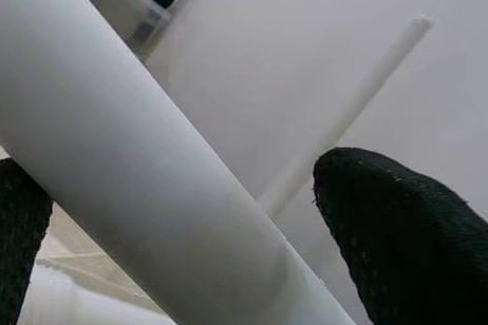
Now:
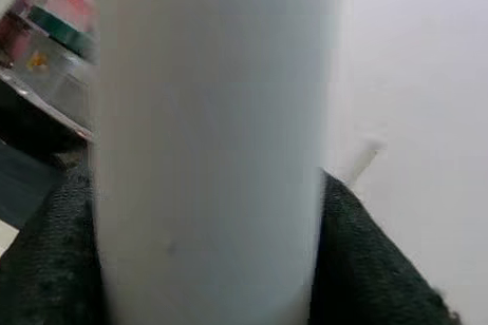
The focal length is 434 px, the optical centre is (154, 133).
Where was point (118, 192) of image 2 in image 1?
moved
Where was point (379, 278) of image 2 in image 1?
on the gripper
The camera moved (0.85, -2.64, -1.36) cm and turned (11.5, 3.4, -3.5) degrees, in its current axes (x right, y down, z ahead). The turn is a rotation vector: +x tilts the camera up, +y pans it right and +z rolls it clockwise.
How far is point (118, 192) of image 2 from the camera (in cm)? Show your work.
Same point in image 1: it moved, so can't triangulate
Estimated depth: about 6.0 cm
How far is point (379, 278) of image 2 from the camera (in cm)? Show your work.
Same point in image 1: it moves with the camera, so can't triangulate
Estimated depth: about 5.7 cm
